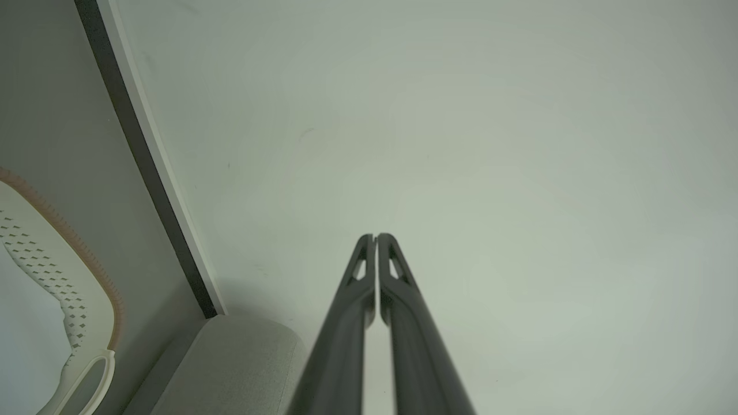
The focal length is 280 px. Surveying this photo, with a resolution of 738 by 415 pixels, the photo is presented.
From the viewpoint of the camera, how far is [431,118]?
537 millimetres

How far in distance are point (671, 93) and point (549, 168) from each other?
24.7cm

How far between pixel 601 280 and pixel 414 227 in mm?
531

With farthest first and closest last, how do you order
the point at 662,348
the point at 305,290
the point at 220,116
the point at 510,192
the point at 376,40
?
the point at 662,348
the point at 305,290
the point at 510,192
the point at 220,116
the point at 376,40

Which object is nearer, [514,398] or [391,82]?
[391,82]

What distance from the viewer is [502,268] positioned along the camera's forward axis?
2.375 feet

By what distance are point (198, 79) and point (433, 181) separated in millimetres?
494

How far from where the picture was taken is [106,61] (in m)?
0.478

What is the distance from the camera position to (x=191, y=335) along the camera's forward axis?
63.8 cm

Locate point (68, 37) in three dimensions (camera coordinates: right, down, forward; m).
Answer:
(-0.497, -0.301, 0.426)

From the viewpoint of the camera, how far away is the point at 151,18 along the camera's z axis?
452 millimetres

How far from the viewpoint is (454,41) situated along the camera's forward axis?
471 millimetres

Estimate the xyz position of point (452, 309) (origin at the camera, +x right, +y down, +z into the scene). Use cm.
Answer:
(23.8, 25.7, 80.5)

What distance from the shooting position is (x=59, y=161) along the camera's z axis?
42.8 centimetres

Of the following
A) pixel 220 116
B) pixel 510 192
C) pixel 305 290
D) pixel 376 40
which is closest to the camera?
pixel 376 40

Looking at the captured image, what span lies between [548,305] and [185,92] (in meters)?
1.014

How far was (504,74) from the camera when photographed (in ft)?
1.627

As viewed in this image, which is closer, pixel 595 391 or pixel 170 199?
pixel 170 199

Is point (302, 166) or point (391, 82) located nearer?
point (391, 82)

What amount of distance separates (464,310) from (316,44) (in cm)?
74.9

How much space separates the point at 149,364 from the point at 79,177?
43.1 cm

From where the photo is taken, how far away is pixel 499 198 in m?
0.622

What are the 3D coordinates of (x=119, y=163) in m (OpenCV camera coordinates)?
(-0.498, -0.112, 0.540)
